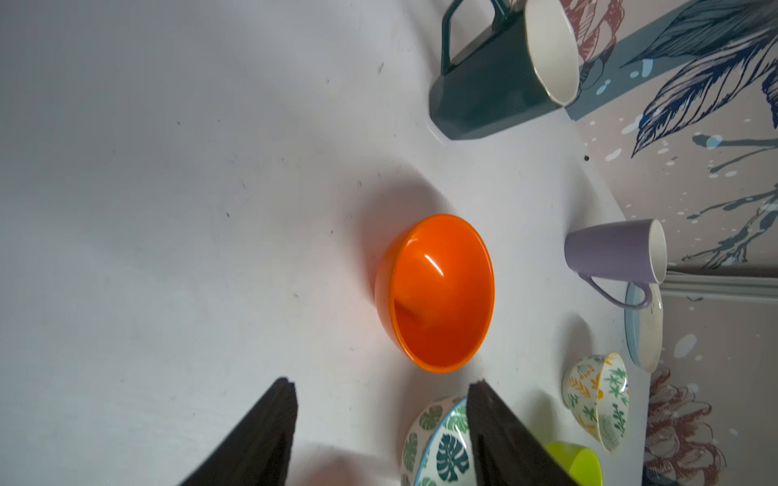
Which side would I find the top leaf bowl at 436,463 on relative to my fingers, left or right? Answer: right
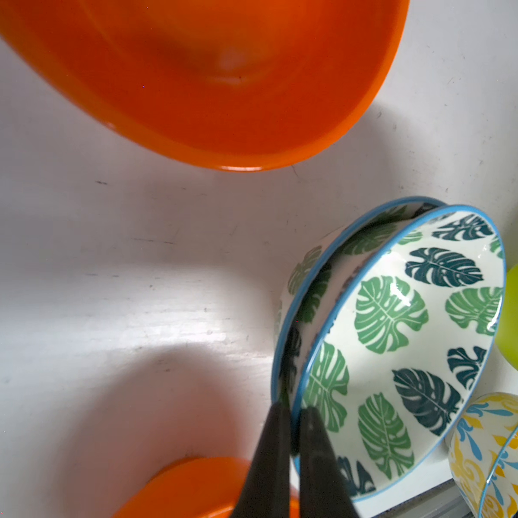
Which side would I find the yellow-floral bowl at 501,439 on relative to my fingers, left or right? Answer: right
